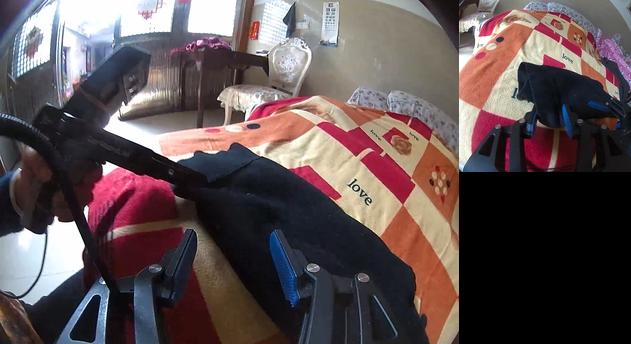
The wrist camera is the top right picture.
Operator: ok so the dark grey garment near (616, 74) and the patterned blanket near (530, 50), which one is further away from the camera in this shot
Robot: the dark grey garment
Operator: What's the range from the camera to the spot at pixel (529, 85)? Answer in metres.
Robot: ~0.133 metres
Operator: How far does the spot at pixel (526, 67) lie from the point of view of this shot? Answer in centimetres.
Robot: ~15.2 centimetres
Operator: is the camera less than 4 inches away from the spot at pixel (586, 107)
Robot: nope
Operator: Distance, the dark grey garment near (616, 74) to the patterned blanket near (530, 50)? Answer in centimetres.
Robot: ~99.5 centimetres
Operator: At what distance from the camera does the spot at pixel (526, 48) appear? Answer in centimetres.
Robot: ~24.5 centimetres
